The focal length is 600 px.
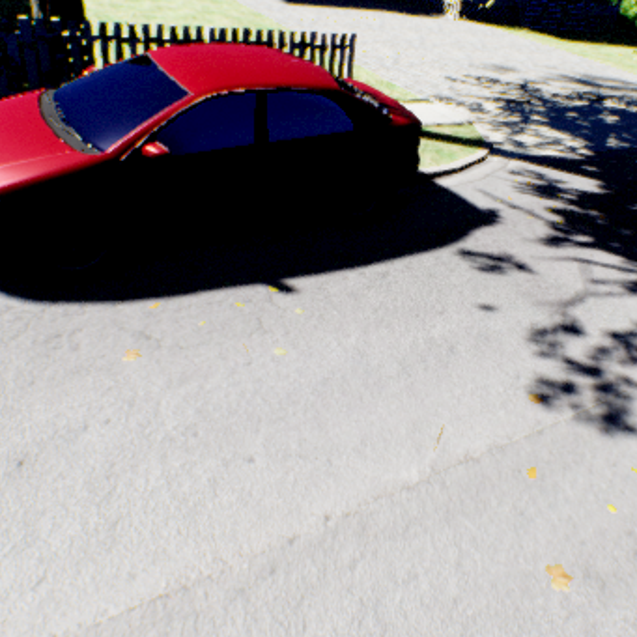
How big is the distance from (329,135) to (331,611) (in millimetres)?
4547

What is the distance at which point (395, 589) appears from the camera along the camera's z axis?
3.37 meters

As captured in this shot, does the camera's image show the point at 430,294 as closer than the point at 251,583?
No

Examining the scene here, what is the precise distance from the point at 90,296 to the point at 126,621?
9.78 feet

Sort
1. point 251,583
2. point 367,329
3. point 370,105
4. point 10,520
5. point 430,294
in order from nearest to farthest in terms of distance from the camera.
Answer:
1. point 251,583
2. point 10,520
3. point 367,329
4. point 430,294
5. point 370,105

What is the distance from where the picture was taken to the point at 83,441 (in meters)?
4.17

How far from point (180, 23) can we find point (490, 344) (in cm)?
1446

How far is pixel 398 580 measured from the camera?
11.2 ft

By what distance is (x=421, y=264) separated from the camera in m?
6.31

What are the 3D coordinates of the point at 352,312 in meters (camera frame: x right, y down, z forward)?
(0.34, -0.07, 5.49)

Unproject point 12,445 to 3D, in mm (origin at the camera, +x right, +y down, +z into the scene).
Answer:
(-1836, 753, 4131)

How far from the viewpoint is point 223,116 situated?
5.67m

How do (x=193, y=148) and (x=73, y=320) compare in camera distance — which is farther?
(x=193, y=148)

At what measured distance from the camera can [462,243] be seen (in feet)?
22.2

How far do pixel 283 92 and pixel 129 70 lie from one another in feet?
5.00

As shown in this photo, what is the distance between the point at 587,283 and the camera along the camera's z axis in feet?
20.3

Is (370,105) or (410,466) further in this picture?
(370,105)

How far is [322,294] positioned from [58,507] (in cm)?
277

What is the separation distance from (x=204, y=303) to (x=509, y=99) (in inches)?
404

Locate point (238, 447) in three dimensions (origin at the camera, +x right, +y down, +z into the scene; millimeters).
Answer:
(-491, 827, 4161)

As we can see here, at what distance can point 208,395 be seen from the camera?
14.9 ft

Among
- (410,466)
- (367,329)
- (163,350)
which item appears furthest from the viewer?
(367,329)

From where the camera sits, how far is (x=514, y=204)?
7816 mm
